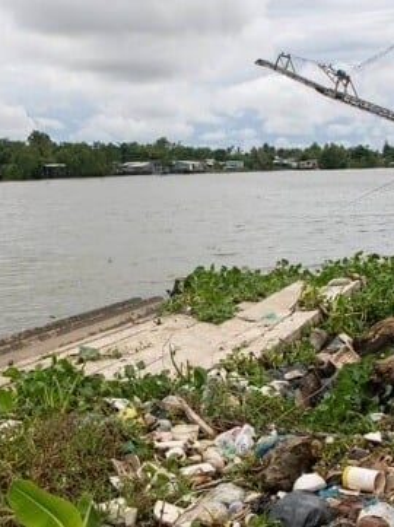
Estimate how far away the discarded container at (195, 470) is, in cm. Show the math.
Endpoints: (179, 471), (215, 468)
Real size ≈ 20.7 cm
Size in pixels = sqrt((215 - 179)^2 + (471 - 468)^2) = 36 px
Focal length ≈ 810 px
Depth = focal length * real size / size in pixels = 810 * 20.7 / 36 = 465.8 cm
